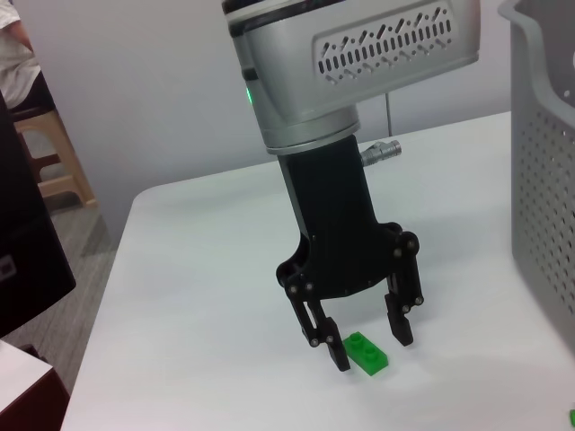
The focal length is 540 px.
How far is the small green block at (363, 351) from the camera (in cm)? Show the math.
Real size ~ 3.4 cm
Edge pixels: (348, 336), (381, 369)
Size in the image = sqrt((381 - 348)**2 + (369 - 336)**2) = 47 px
Depth = focal length * real size / size in the image = 540 * 3.4 / 47 = 39.1 cm
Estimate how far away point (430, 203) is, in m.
0.52
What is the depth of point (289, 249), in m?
0.50
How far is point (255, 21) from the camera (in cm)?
24.4
